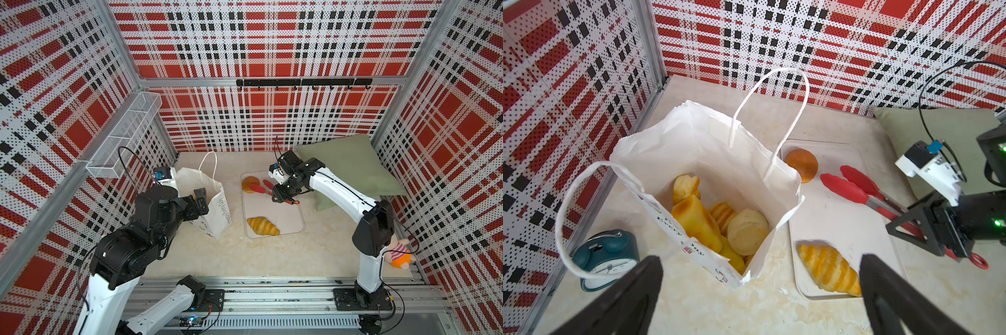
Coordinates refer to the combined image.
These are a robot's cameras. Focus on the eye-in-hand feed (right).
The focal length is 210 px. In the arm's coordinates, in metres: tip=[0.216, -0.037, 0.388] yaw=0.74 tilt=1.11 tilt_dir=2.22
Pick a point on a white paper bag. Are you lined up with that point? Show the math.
White paper bag: at (716, 144)
Where the gripper would land if lowered vertically: (722, 299)
Error right in the picture ≈ -0.038 m
Error up in the picture ≈ 0.192 m
Picture right, in the arm's axes = (cos(yaw), sin(yaw)) = (cos(0.74), sin(0.74)) = (0.738, 0.674)
Picture up, in the arm's axes = (-sin(yaw), cos(yaw)) = (-0.674, 0.738)
Move = error right × picture right + error up × picture up = -0.038 × (0.738, 0.674) + 0.192 × (-0.674, 0.738) = (-0.157, 0.116) m
Target = tip + move = (0.216, -0.037) + (-0.157, 0.116) = (0.059, 0.079) m
Length of the move = √((-0.157)² + 0.116²) = 0.195 m
Lined up (within 0.02 m)? 0.195 ≥ 0.02, so no
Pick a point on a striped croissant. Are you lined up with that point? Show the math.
Striped croissant: at (828, 268)
Where the gripper would land if lowered vertically: (722, 299)
Error right in the picture ≈ 0.203 m
Error up in the picture ≈ 0.049 m
Picture right, in the arm's axes = (cos(yaw), sin(yaw)) = (cos(0.74), sin(0.74)) = (0.738, 0.674)
Picture up, in the arm's axes = (-sin(yaw), cos(yaw)) = (-0.674, 0.738)
Move = error right × picture right + error up × picture up = 0.203 × (0.738, 0.674) + 0.049 × (-0.674, 0.738) = (0.117, 0.173) m
Target = tip + move = (0.216, -0.037) + (0.117, 0.173) = (0.333, 0.136) m
Length of the move = √(0.117² + 0.173²) = 0.209 m
Lined up (within 0.02 m)? 0.209 ≥ 0.02, so no
